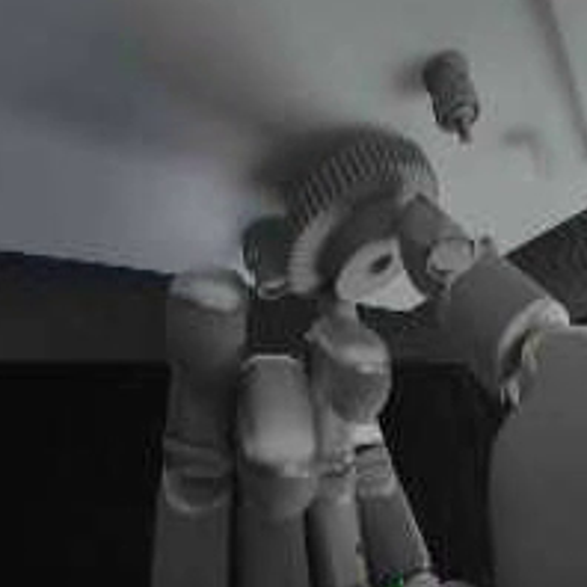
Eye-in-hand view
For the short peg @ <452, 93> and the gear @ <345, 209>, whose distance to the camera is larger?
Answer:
the gear
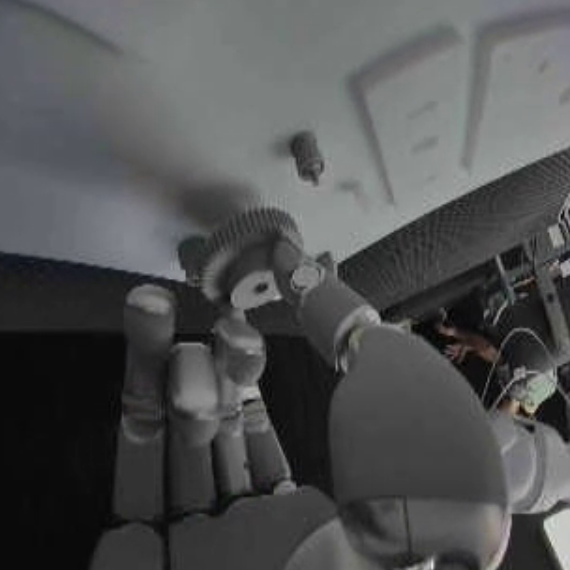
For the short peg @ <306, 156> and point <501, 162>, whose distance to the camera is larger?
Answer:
point <501, 162>
